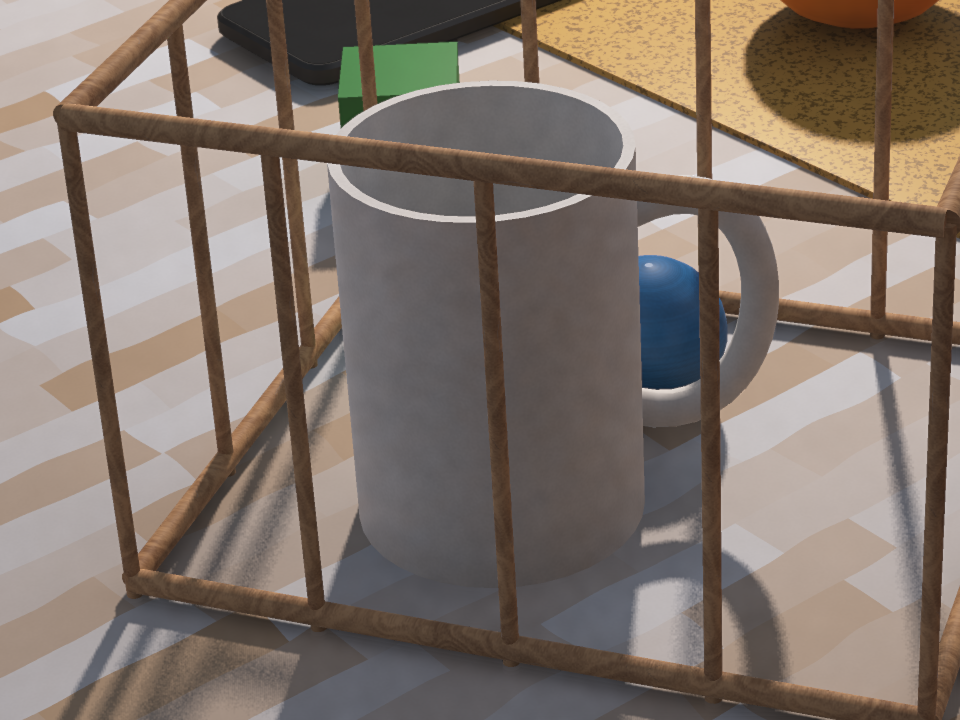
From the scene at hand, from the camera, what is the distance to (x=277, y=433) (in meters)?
0.77

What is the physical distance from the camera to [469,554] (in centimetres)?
69.9

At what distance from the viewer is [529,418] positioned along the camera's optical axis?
2.225 ft

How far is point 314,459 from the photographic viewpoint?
759 mm

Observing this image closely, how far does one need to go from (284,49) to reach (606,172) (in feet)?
0.59

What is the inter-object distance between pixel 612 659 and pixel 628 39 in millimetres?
362

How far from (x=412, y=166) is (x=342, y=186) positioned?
62 millimetres

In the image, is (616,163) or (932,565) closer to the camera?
(932,565)

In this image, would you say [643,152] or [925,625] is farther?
[643,152]

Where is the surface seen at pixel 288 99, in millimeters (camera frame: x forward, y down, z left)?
(756, -71, 52)

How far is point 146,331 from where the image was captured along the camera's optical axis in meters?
0.82

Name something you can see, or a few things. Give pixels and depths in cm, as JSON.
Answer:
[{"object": "mug", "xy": [545, 336], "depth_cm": 66.8}]

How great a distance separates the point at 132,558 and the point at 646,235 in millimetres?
228

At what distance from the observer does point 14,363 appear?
2.663 ft

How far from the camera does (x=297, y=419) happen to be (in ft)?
2.16

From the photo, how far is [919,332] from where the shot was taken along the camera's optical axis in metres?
0.79

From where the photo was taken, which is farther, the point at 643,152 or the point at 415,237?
the point at 643,152

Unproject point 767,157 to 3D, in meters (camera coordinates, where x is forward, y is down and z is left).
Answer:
(0.898, -0.066, -0.094)
